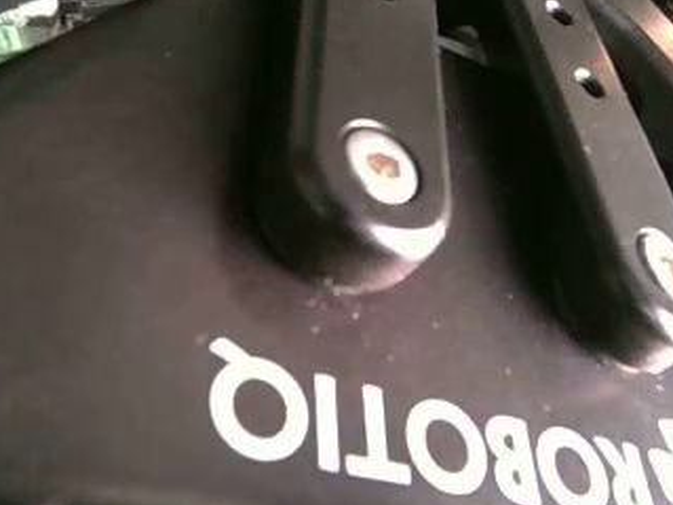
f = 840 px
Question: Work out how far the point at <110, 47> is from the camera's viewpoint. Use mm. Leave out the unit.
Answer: 79

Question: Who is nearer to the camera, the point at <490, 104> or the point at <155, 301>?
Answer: point at <155, 301>

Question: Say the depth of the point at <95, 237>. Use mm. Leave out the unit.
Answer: 66

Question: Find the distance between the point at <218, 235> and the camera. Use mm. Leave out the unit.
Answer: 71

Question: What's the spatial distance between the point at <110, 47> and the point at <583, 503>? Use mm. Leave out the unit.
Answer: 59

